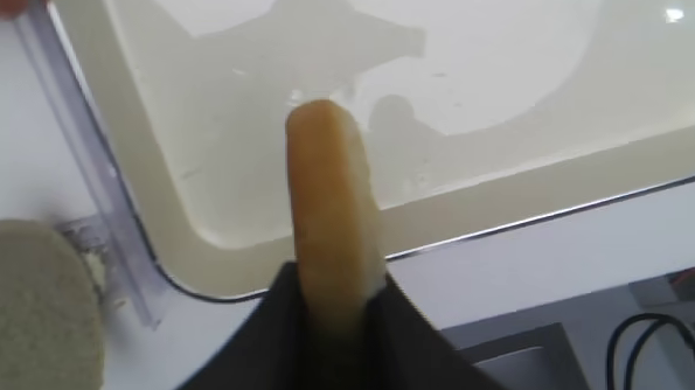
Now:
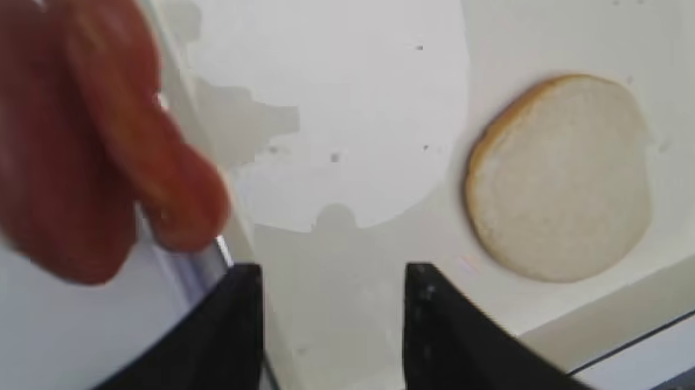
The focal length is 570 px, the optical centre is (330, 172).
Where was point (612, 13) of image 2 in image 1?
out of view
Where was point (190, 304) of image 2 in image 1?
[68, 106]
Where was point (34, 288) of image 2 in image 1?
out of view
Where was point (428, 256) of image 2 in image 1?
[328, 87]
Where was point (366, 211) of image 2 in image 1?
[251, 26]
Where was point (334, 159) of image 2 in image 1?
out of view
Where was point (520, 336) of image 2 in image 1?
[443, 195]
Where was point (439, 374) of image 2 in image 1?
on the gripper
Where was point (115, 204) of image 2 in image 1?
out of view
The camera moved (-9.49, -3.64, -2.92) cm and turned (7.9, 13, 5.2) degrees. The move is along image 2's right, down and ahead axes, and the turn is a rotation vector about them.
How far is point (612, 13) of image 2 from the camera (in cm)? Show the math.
In image 1: out of view, so can't triangulate
Estimated depth ~ 24.4 cm
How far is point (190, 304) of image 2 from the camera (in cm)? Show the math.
In image 1: (68, 106)
Lens distortion: small
Without the rotation = (68, 106) rotated by (-7.9, -13, -5.2) degrees = (-111, 215)
Parallax in x = -111 - 190 = -301 px
Pixels from centre = -111 - 330 = -441 px
Depth = (focal length * move right - pixels from centre * move ahead) / parallax = (570 * (-9.49) - (-441) * (-2.92)) / (-301) = (-5409.3 - 1287.72) / (-301) = -6697.02 / (-301) = 22.2 cm
